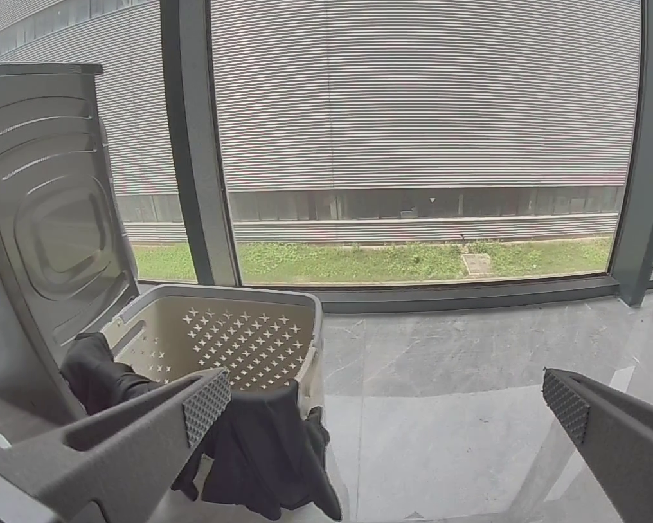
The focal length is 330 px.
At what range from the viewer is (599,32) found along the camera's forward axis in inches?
25.90

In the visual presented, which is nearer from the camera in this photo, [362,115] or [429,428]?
[429,428]

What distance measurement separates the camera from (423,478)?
0.608m

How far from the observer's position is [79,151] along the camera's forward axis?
685 mm

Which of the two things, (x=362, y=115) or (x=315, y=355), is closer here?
(x=315, y=355)

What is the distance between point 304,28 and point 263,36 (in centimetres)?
12.3

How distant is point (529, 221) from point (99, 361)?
1187 mm

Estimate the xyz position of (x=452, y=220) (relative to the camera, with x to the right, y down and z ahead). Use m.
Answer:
(0.408, -0.125, 1.024)

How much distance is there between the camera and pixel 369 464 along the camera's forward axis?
654mm

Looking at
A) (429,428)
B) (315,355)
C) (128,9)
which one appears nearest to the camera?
(315,355)

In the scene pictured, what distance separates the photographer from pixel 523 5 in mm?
673

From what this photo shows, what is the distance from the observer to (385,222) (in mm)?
1058

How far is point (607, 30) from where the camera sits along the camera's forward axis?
64.8 centimetres

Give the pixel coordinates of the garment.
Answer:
(259, 450)

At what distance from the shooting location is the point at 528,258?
1.054 metres

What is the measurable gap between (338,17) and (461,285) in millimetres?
962

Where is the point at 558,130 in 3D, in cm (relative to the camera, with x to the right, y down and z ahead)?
(72.7, -39.4, 83.4)

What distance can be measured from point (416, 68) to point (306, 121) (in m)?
0.359
